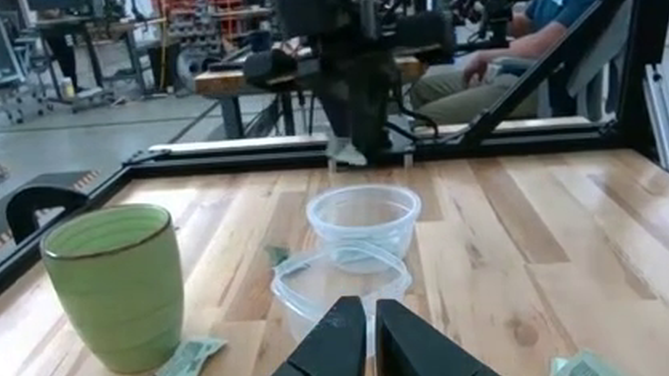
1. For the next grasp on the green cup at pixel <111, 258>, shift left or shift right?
left
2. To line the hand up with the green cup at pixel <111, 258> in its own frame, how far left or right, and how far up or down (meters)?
0.152 left, 0.073 down
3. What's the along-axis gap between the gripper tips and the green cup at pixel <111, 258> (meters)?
0.216
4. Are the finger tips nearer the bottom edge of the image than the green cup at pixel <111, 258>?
yes
